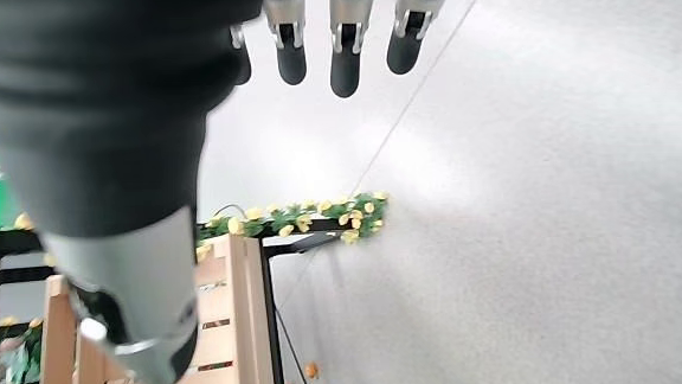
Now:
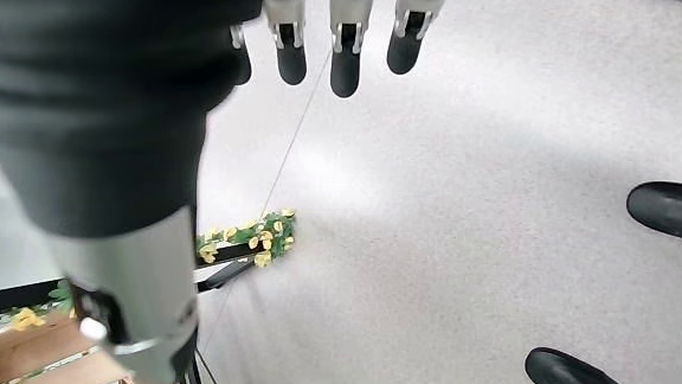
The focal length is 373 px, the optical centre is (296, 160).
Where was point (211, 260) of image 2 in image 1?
[305, 229]
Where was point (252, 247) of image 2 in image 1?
[342, 223]
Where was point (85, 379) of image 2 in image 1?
hidden
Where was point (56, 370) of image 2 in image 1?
hidden
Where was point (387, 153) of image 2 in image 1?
[507, 151]
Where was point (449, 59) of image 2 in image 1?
[607, 54]
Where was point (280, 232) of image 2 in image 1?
[369, 214]
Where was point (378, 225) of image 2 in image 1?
[482, 227]
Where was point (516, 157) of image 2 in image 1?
[675, 180]
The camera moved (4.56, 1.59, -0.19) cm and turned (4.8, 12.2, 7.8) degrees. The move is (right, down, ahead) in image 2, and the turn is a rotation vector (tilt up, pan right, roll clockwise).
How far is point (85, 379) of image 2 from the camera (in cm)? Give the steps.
Match in image 1: hidden, so can't triangulate
Depth ≈ 58.8 cm
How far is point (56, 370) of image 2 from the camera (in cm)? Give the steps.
Match in image 1: hidden, so can't triangulate
Depth ≈ 60.6 cm
